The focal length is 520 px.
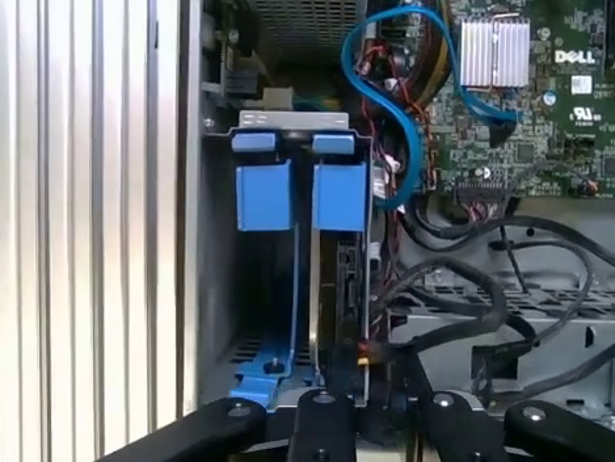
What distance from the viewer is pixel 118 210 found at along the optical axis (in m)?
0.373

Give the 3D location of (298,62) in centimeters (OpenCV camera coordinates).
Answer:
(-0.6, -10.6, 32.4)

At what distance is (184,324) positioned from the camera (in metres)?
0.207

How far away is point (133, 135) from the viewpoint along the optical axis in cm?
37.0

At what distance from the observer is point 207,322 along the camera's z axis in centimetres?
24.0

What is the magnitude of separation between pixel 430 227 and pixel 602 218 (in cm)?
12.2

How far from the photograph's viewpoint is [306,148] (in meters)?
0.217

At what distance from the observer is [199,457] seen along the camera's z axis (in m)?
0.091

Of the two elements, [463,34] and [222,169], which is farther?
[463,34]

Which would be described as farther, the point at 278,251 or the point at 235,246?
the point at 278,251

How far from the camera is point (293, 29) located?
0.258 metres

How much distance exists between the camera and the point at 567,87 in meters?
0.330

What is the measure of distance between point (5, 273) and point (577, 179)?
1.320 ft

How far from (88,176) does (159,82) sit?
8.4 centimetres

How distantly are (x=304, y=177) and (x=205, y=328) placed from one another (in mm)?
79

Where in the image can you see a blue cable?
(390, 109)

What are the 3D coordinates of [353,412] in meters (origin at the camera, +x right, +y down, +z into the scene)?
(0.009, 0.036, 0.103)

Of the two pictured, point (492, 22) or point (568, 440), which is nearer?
point (568, 440)
